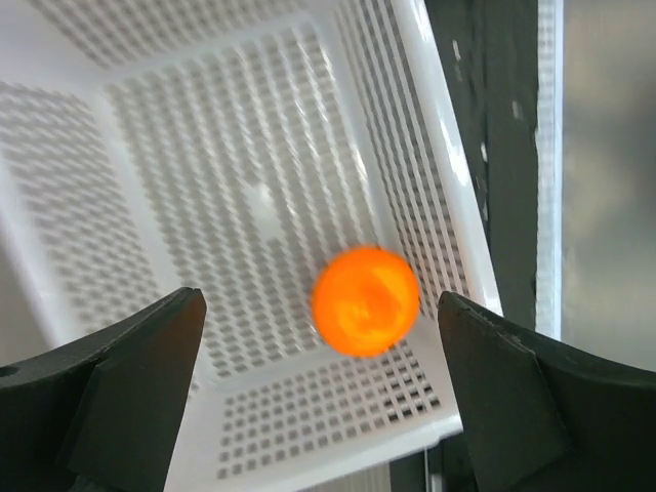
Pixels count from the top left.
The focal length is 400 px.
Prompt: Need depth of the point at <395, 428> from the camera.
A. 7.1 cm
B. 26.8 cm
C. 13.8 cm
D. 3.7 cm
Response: B.

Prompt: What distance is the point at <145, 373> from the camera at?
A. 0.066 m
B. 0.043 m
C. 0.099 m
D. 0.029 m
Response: C.

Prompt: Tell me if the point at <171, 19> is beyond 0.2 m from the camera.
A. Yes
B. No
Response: A.

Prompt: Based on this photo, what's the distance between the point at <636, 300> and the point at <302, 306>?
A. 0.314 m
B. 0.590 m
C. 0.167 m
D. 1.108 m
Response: A.

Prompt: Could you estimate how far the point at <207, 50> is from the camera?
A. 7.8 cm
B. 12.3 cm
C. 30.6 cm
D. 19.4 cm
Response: C.

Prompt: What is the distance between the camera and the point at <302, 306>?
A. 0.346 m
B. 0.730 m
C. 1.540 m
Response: A.

